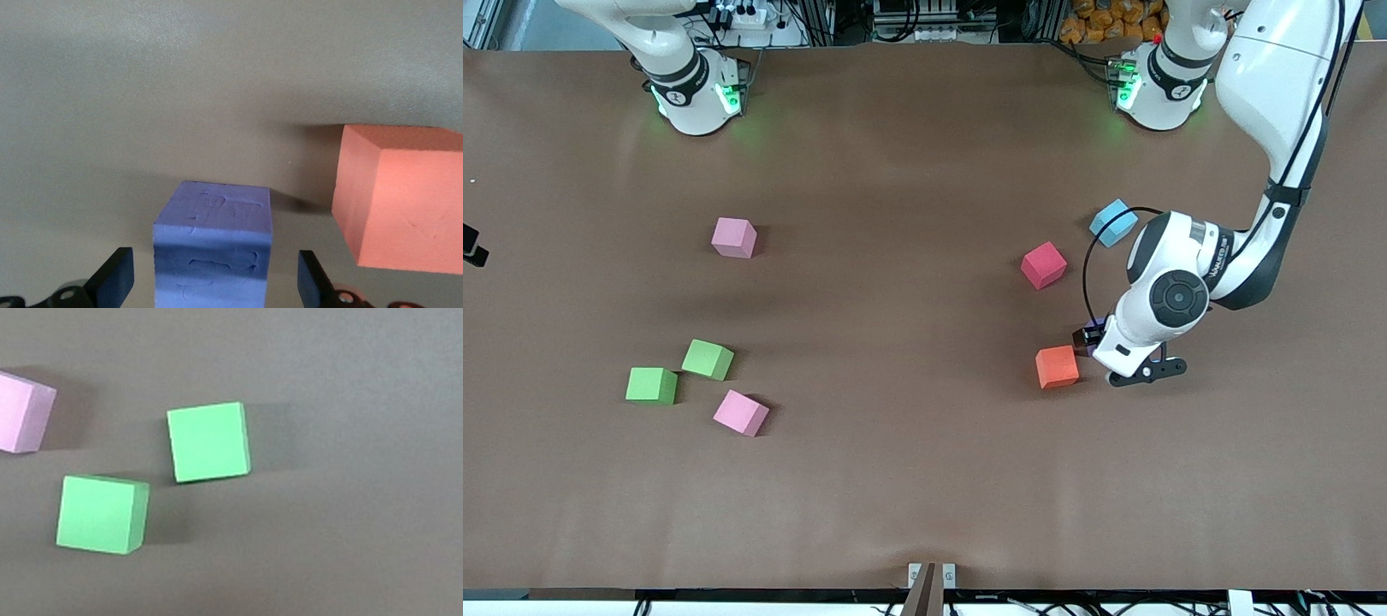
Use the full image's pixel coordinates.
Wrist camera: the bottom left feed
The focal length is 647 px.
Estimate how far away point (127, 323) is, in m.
0.582
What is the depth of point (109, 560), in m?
0.604
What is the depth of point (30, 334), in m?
0.584
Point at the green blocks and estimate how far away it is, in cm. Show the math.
Location: (102, 513)
Edges: (60, 509), (145, 520)
Span in the image = sqrt((145 - 60)**2 + (520 - 509)**2) = 86 px
True span ~ 7.1 cm
Distance from the camera = focal length * true span / span in the image = 647 * 7.1 / 86 = 53.4 cm
